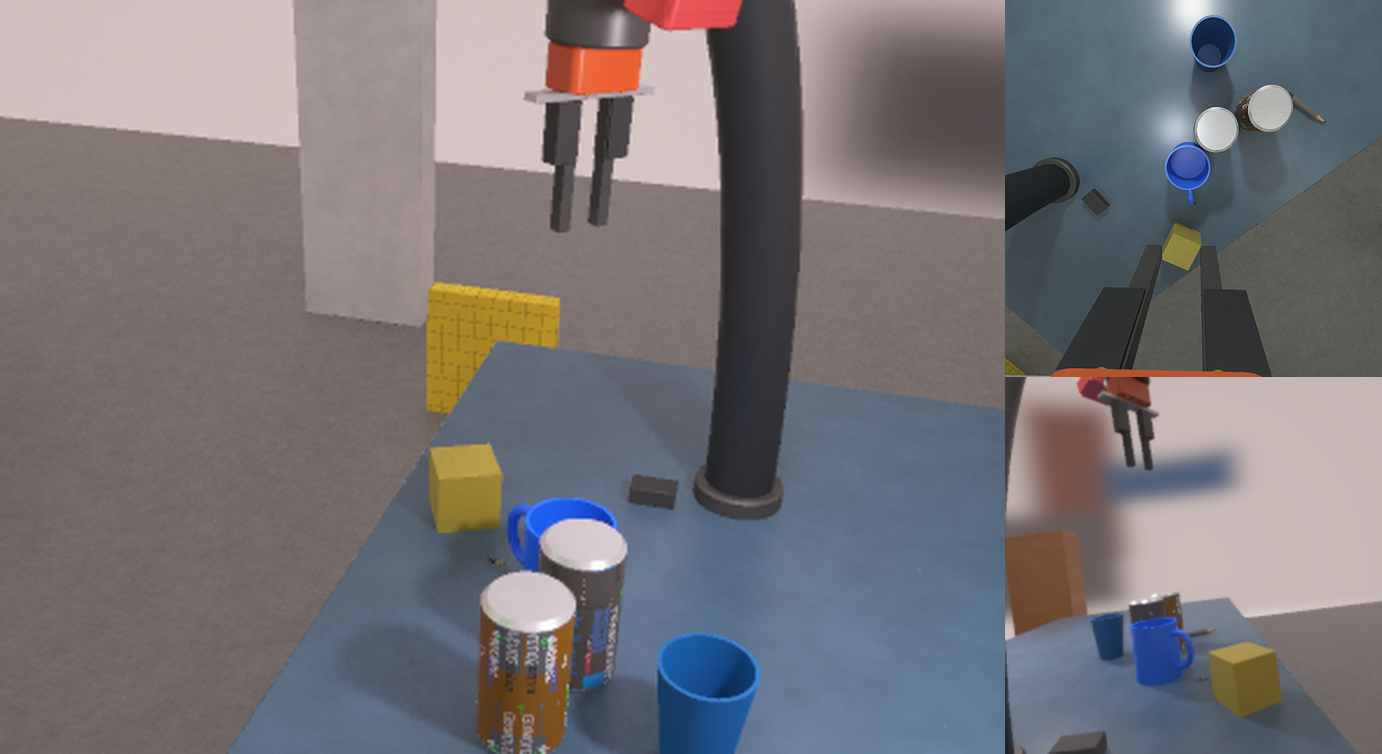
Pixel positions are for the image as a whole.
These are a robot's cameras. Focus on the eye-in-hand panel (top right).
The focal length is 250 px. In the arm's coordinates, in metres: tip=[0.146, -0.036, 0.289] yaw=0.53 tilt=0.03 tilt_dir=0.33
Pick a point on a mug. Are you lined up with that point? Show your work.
Mug: at (1187, 168)
Going straight down, the gripper lands at: (1187, 170)
Error right in the image ≈ 0.000 m
Error up in the image ≈ 0.004 m
Image right, in the arm's axes = (cos(yaw), sin(yaw)) = (cos(0.53), sin(0.53)) = (0.863, 0.506)
Image up, in the arm's axes = (-sin(yaw), cos(yaw)) = (-0.506, 0.863)
Move = error right × image right + error up × image up = 0.000 × (0.863, 0.506) + 0.004 × (-0.506, 0.863) = (-0.002, 0.003) m
New position = tip + move = (0.146, -0.036) + (-0.002, 0.003) = (0.144, -0.033) m
Length of the move = √((-0.002)² + 0.003²) = 0.004 m
Lined up (within 0.02 m)? 0.004 < 0.02, so yes
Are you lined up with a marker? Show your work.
Marker: at (1306, 108)
Going straight down, the gripper lands at: (1187, 170)
Error right in the image ≈ 0.222 m
Error up in the image ≈ 0.122 m
Image right, in the arm's axes = (cos(yaw), sin(yaw)) = (cos(0.53), sin(0.53)) = (0.863, 0.506)
Image up, in the arm's axes = (-sin(yaw), cos(yaw)) = (-0.506, 0.863)
Move = error right × image right + error up × image up = 0.222 × (0.863, 0.506) + 0.122 × (-0.506, 0.863) = (0.130, 0.218) m
New position = tip + move = (0.146, -0.036) + (0.130, 0.218) = (0.276, 0.182) m
Length of the move = √(0.130² + 0.218²) = 0.254 m
Lined up (within 0.02 m)? 0.254 ≥ 0.02, so no
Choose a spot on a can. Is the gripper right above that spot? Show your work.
Can: at (1216, 129)
Going straight down, the gripper lands at: (1187, 170)
Error right in the image ≈ 0.043 m
Error up in the image ≈ 0.081 m
Image right, in the arm's axes = (cos(yaw), sin(yaw)) = (cos(0.53), sin(0.53)) = (0.863, 0.506)
Image up, in the arm's axes = (-sin(yaw), cos(yaw)) = (-0.506, 0.863)
Move = error right × image right + error up × image up = 0.043 × (0.863, 0.506) + 0.081 × (-0.506, 0.863) = (-0.004, 0.092) m
New position = tip + move = (0.146, -0.036) + (-0.004, 0.092) = (0.142, 0.056) m
Length of the move = √((-0.004)² + 0.092²) = 0.092 m
Lined up (within 0.02 m)? 0.092 ≥ 0.02, so no
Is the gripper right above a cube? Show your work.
Cube: at (1181, 246)
Going straight down, the gripper lands at: (1187, 170)
Error right in the image ≈ -0.010 m
Error up in the image ≈ -0.138 m
Image right, in the arm's axes = (cos(yaw), sin(yaw)) = (cos(0.53), sin(0.53)) = (0.863, 0.506)
Image up, in the arm's axes = (-sin(yaw), cos(yaw)) = (-0.506, 0.863)
Move = error right × image right + error up × image up = -0.010 × (0.863, 0.506) + (-0.138) × (-0.506, 0.863) = (0.061, -0.124) m
New position = tip + move = (0.146, -0.036) + (0.061, -0.124) = (0.207, -0.160) m
Length of the move = √(0.061² + (-0.124)²) = 0.138 m
Lined up (within 0.02 m)? 0.138 ≥ 0.02, so no
